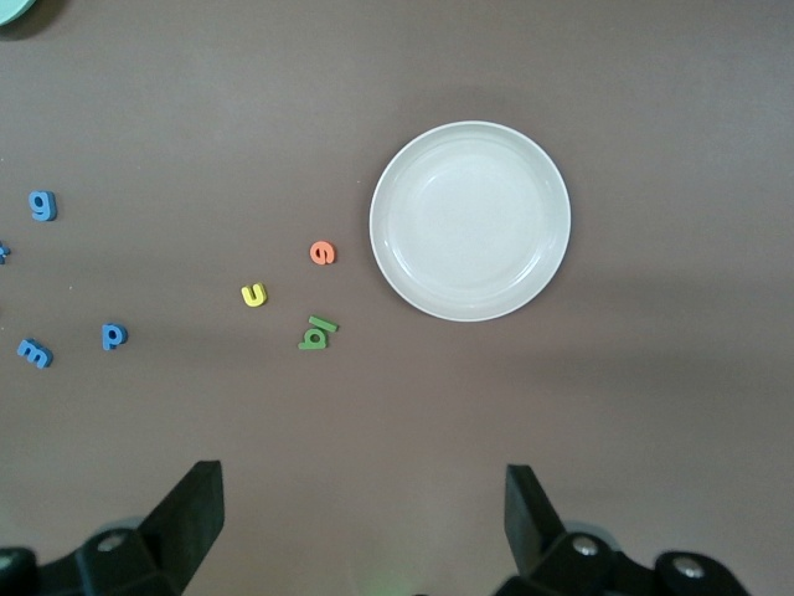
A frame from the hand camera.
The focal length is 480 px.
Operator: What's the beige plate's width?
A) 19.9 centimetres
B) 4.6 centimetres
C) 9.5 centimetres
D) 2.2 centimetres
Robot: A
